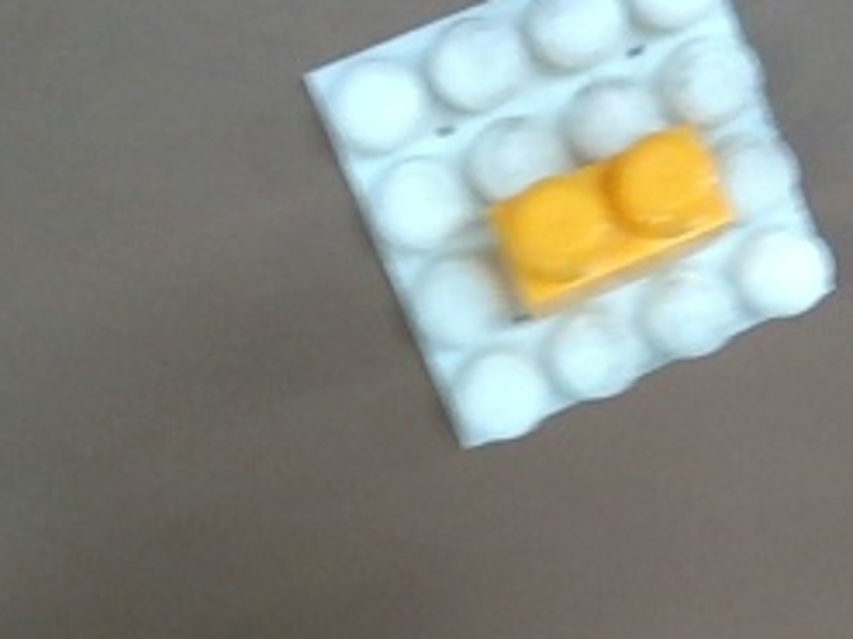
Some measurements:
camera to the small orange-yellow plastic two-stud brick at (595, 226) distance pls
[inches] 14.1 inches
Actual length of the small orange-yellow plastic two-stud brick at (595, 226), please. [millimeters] 62 millimeters
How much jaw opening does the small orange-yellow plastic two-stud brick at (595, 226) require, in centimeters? 3.1 centimeters
